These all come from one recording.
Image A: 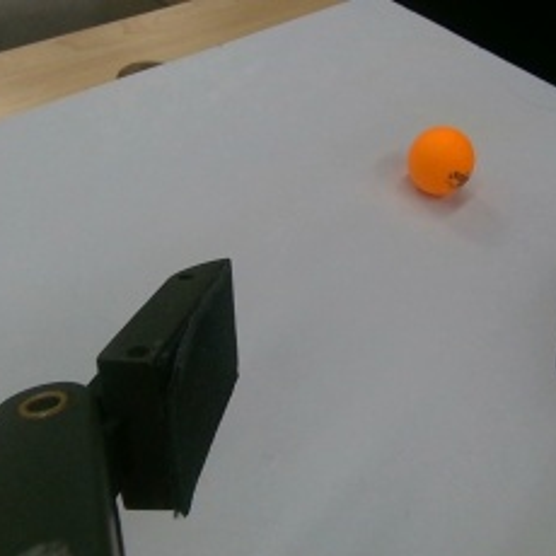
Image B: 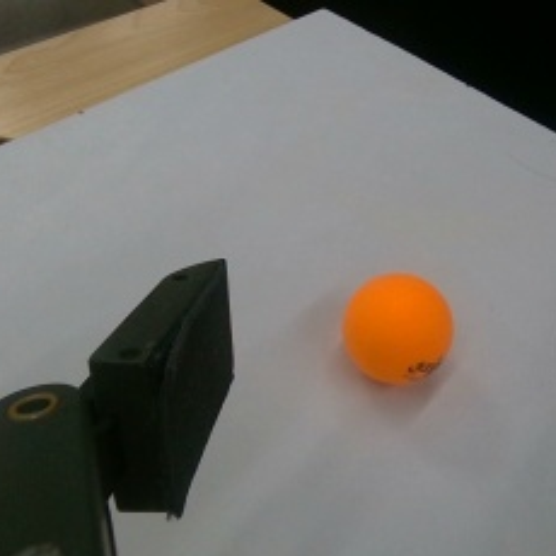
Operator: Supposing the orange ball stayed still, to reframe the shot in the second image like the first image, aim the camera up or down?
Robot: down
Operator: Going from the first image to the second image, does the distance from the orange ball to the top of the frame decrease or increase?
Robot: increase
